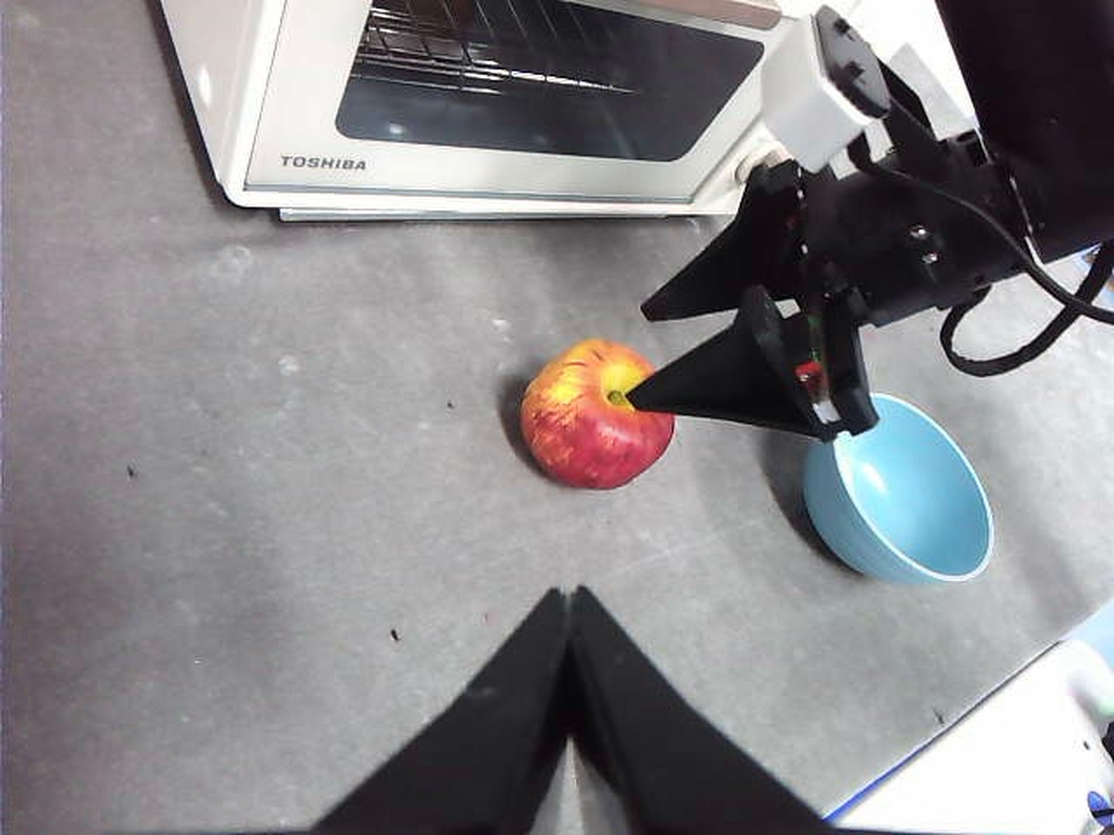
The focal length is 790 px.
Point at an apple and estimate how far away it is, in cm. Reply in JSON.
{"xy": [599, 414], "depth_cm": 37.6}
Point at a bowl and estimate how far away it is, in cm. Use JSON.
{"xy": [899, 493], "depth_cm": 52.3}
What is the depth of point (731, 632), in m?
0.42
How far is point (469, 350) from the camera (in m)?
0.43
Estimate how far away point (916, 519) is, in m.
0.51
